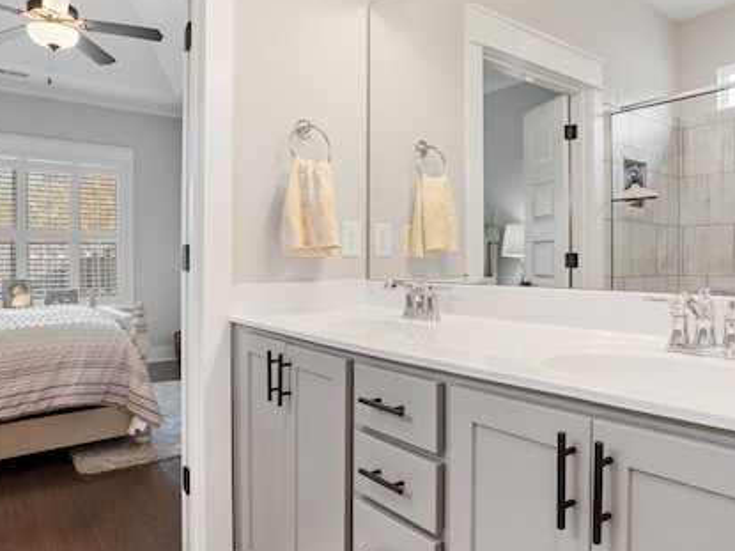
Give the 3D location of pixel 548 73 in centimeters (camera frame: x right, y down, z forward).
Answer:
(54, -60, 158)

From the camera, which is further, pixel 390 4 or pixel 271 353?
pixel 390 4

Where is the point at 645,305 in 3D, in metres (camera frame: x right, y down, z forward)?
(0.69, 0.08, 1.30)

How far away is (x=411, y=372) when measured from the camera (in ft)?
3.61

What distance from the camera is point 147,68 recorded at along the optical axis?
210 inches

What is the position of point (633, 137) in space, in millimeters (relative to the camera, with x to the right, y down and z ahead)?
(684, -354, 1349)

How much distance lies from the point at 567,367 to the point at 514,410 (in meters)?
0.36

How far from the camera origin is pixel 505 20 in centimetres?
173

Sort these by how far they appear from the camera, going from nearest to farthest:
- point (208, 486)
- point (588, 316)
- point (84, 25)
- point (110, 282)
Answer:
point (588, 316), point (208, 486), point (84, 25), point (110, 282)

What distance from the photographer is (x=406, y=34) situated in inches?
81.9

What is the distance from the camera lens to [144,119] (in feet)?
19.3

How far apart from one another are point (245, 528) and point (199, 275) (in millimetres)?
808

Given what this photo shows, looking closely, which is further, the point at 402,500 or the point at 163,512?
the point at 163,512

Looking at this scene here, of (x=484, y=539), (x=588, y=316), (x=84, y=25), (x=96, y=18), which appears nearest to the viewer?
(x=484, y=539)

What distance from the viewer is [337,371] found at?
1303 millimetres

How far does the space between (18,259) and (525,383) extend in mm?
5739

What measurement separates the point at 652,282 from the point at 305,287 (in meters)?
1.17

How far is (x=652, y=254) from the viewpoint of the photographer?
1.31 meters

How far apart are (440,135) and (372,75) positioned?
0.40 meters

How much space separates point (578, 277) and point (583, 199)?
0.71 feet

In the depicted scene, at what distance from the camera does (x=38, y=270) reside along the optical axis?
216 inches

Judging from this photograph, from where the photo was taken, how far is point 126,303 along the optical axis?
228 inches

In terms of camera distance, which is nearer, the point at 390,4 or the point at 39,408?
the point at 390,4
